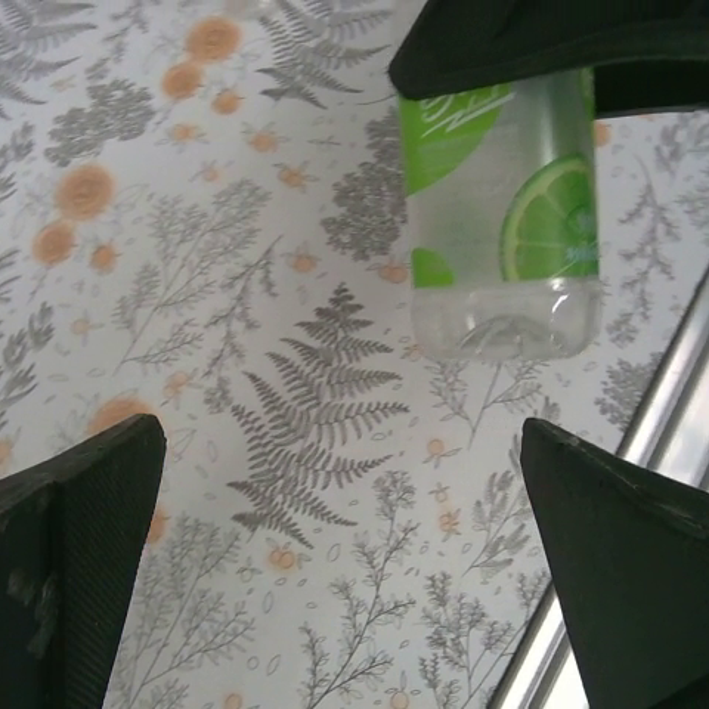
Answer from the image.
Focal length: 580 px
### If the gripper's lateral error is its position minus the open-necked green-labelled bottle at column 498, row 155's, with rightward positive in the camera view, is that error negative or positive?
negative

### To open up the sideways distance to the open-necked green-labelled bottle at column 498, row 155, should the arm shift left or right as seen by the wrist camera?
left

